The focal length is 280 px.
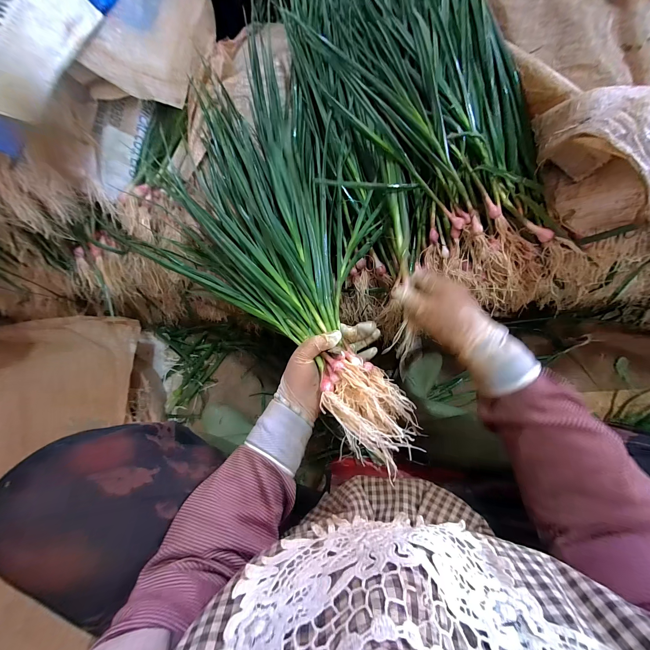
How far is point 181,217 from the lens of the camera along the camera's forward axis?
0.462m

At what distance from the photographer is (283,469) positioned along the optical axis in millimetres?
294

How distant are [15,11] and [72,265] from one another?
0.305m

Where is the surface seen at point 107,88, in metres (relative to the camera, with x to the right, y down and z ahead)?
(-0.340, -0.369, 0.435)

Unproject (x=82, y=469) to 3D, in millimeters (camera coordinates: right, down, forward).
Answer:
(-217, 130, 250)

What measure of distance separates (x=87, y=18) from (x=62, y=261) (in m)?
0.345

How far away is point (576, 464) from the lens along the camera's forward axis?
0.234 metres

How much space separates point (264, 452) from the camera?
0.295 meters

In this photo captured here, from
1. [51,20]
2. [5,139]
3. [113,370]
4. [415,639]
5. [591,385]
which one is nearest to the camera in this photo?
[415,639]

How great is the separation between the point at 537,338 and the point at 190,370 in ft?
2.706

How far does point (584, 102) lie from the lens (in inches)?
10.78

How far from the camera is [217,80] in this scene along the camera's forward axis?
455 millimetres

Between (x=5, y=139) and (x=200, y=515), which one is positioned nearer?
(x=200, y=515)

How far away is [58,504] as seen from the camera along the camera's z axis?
0.773 ft

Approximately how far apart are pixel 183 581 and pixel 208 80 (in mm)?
651

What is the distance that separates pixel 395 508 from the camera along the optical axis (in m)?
0.284

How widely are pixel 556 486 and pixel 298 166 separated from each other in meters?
0.486

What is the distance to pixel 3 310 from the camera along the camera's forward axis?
0.626 meters

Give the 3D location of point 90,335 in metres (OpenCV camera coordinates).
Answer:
(-0.482, 0.021, 0.572)

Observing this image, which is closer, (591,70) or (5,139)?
(5,139)

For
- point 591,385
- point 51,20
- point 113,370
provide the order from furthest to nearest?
point 591,385 → point 113,370 → point 51,20

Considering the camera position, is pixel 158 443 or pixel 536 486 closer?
pixel 536 486

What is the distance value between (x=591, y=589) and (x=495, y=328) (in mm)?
194
